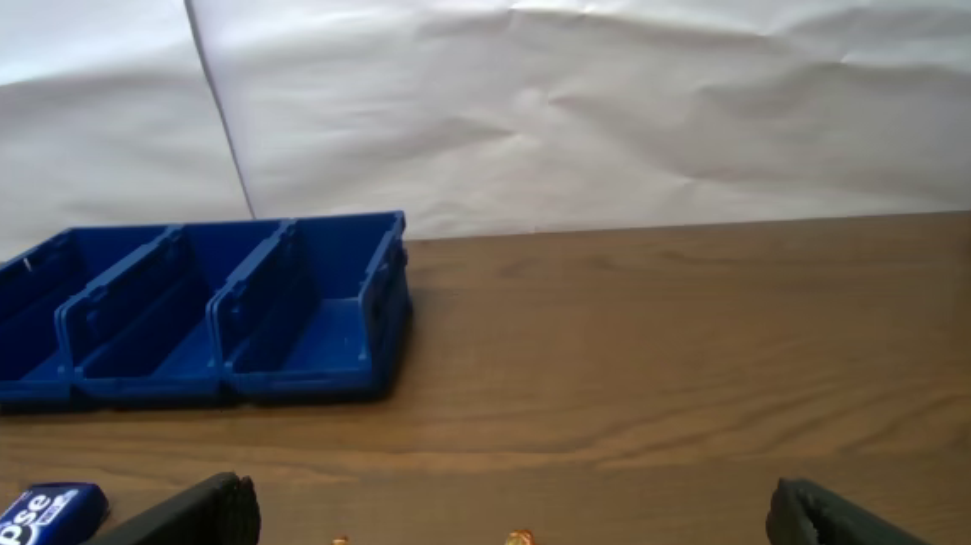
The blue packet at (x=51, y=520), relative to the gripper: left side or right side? Left
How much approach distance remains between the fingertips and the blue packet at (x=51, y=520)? 0.119 m
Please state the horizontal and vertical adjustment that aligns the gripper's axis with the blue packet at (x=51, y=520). Left by 0.240 m and down by 0.153 m
